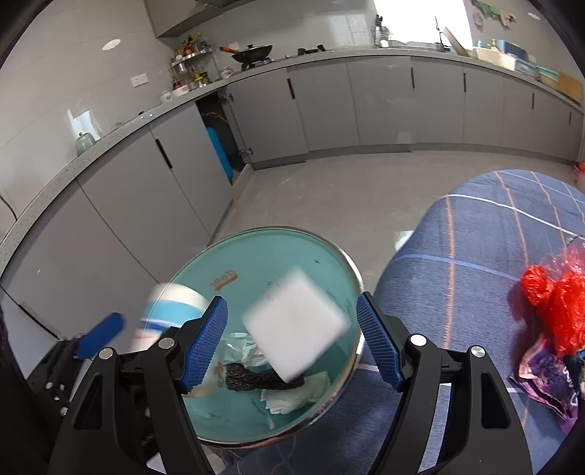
I'd like the distance from the camera to the dark scrap at <256, 378>. Roughly is fine. Say it as you would aloud.
Answer: Twenty-six centimetres.
How far is the surface at <338, 111> from me, looking through this camera? Roughly is fine. Say it as you would aloud.
Answer: One hundred thirty-one centimetres.
The surface at <359, 202> and the blue checked cloth at <475, 256>: which is further from the camera?
Answer: The surface at <359, 202>.
the surface at <105, 204> further from lens than the surface at <366, 228>
(yes/no)
Answer: No.
what's the real distance the surface at <105, 204> to the blue checked cloth at <475, 256>
Roughly is fine. Say it as you would aloud.
Answer: Eighty-four centimetres.
Estimate depth: the surface at <321, 122>. Roughly is fine. Say it as you would aloud.
Answer: One hundred thirty-nine centimetres.
Is it more than 200 centimetres from the camera to the surface at <169, 227>? (yes/no)
Answer: No.
What's the depth to the surface at <145, 242>? Roughly is fine. Say it as you would aloud.
Answer: Seventy centimetres.
